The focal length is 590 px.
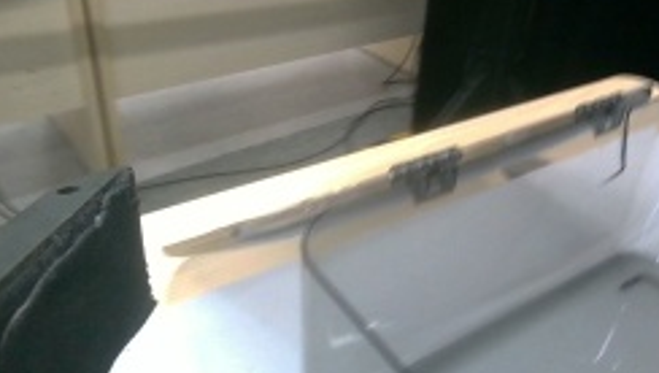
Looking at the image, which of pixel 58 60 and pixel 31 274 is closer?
pixel 31 274

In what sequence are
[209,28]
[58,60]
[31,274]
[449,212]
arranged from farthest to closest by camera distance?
1. [209,28]
2. [58,60]
3. [449,212]
4. [31,274]

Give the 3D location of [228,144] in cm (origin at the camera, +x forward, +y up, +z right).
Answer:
(171.9, 12.4, -29.4)

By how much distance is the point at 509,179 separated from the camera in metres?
0.236

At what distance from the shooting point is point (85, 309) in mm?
78

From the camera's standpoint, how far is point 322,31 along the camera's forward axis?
159.4 centimetres

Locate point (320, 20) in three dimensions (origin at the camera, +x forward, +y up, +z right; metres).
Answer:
(1.571, 0.453, -0.024)

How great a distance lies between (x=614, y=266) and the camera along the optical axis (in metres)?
0.311

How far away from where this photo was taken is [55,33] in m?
1.213

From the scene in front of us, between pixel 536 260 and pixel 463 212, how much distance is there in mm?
77

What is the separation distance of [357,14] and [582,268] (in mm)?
1420

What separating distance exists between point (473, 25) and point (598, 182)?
3.920 feet

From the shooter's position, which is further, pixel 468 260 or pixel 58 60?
pixel 58 60

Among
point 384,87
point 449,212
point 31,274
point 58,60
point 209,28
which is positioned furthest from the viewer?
point 384,87

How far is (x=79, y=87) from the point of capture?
1.308m

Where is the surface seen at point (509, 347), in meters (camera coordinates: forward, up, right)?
(0.262, -0.072, 0.080)

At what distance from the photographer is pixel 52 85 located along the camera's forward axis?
126.5 centimetres

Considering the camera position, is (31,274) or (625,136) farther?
(625,136)

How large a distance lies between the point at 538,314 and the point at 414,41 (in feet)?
5.340

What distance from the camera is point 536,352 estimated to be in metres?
0.261

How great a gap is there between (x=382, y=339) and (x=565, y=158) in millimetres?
111

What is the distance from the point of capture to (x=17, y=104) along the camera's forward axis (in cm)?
123.9

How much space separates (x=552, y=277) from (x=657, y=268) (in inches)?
2.48
